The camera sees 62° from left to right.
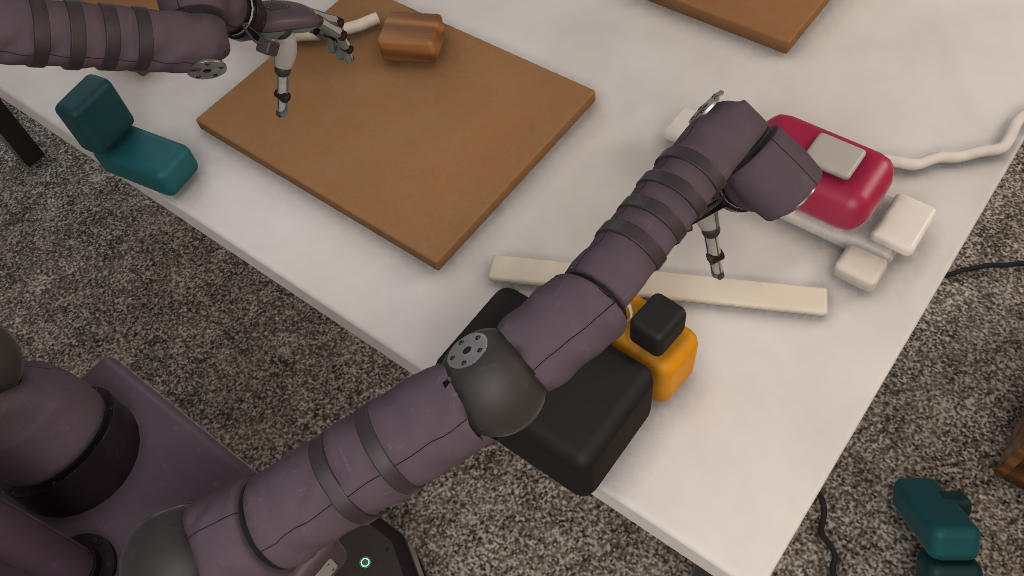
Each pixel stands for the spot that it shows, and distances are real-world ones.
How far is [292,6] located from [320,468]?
2.247ft

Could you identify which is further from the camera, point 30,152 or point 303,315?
point 30,152

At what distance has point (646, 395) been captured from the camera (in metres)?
1.037

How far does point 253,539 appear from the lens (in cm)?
76.0

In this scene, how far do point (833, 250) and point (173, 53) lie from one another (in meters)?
0.916

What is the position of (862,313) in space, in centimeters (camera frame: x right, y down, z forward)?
(48.3, 3.5, 118.0)

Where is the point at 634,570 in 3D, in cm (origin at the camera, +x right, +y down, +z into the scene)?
(24.9, 57.4, 174.2)

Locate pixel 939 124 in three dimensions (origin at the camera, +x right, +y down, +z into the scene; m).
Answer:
(0.674, -0.258, 1.352)

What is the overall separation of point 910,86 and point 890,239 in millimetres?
367

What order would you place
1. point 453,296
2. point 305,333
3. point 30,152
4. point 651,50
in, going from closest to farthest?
point 453,296 < point 651,50 < point 305,333 < point 30,152

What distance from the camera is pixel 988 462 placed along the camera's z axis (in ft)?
5.890

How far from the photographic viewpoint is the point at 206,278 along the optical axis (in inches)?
88.72

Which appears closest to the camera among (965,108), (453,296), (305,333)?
(453,296)

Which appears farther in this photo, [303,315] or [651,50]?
[303,315]

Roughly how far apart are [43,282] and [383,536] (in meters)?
1.339

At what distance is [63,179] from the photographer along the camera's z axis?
2.502 metres

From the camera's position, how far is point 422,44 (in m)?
1.464

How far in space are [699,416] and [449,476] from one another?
894mm

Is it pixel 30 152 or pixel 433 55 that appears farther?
pixel 30 152

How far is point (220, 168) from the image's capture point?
4.741 ft

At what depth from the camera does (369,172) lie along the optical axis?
54.13 inches

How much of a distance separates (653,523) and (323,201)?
718mm

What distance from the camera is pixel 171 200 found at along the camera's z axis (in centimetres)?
141.6
